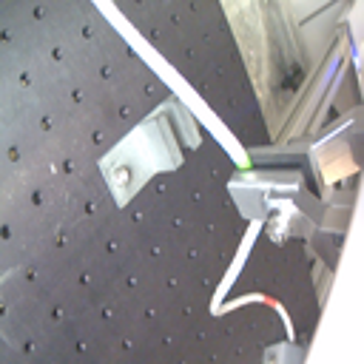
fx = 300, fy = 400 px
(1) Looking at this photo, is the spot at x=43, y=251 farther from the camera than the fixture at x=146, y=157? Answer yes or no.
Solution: No.
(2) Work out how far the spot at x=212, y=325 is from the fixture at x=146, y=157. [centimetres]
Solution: Straight line: 12.5 cm.
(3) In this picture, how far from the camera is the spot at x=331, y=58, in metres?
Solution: 0.453 m from the camera.
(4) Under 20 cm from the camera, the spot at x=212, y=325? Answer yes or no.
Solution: No.
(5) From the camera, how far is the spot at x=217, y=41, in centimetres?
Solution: Maybe 26.1 cm.
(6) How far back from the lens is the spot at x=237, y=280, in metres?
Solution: It's roughly 0.269 m from the lens.
